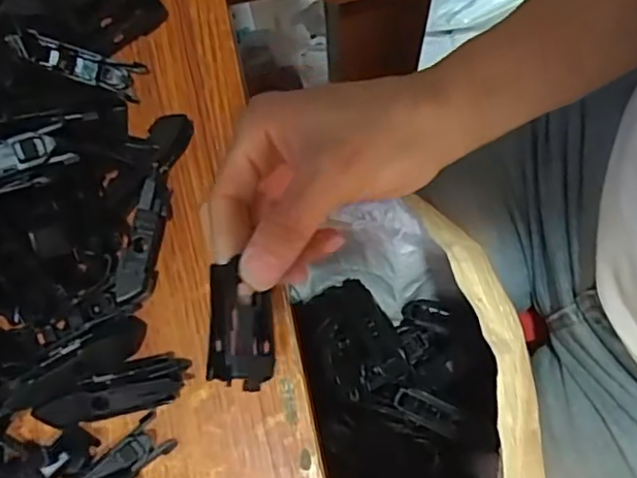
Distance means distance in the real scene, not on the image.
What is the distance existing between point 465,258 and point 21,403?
21.0 centimetres

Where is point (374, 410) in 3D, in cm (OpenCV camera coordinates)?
(3.7, 11.3, 40.8)

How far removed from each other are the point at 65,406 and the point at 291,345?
10.5cm

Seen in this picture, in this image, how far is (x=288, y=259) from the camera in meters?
0.24

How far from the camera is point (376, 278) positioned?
424 millimetres

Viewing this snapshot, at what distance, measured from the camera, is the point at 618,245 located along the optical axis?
0.34 metres

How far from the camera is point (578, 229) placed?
15.53 inches

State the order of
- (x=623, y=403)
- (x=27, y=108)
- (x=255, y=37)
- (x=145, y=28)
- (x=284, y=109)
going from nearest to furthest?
1. (x=284, y=109)
2. (x=27, y=108)
3. (x=145, y=28)
4. (x=623, y=403)
5. (x=255, y=37)

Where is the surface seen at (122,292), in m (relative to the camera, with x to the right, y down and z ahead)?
(-0.093, 0.026, 0.295)

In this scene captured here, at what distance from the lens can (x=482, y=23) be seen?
0.92m

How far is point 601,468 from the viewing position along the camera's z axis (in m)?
0.39

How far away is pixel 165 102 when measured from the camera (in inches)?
13.27

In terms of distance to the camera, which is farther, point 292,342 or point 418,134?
point 292,342

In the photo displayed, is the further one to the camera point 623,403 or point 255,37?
point 255,37

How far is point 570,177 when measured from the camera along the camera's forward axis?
39.9 cm

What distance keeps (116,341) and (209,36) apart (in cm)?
17.3

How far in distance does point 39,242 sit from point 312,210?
0.439 feet

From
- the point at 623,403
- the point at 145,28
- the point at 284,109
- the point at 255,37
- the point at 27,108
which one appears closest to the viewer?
the point at 284,109

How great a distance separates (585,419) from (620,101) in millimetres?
203

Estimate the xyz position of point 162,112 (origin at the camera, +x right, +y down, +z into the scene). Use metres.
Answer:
(-0.085, -0.069, 0.337)

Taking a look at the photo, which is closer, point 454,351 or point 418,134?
point 418,134

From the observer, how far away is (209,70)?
0.34 metres

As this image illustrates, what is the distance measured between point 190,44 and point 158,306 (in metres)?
0.15
